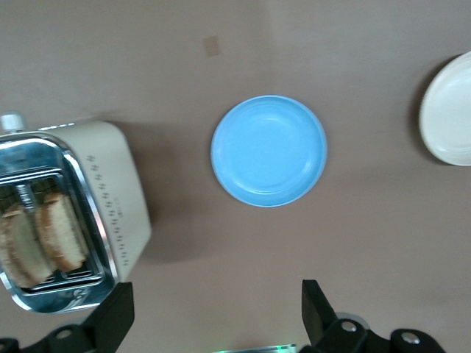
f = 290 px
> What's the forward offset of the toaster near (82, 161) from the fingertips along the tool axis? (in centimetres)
19.5 centimetres.
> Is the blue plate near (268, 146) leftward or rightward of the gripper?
Right.
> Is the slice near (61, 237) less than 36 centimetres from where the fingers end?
Yes.
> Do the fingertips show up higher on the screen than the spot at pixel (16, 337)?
Yes.
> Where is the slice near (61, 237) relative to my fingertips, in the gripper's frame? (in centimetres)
Left by 20.0 centimetres, down by 2.1 centimetres, forward by 17.1 centimetres.
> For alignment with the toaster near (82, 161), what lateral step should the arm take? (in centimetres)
Left by 18.3 centimetres.
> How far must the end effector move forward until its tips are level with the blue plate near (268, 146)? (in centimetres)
35.7 centimetres.
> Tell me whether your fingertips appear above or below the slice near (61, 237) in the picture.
Below.
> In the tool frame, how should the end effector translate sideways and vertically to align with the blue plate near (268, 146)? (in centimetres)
Right by 6.5 centimetres, up by 9.0 centimetres.
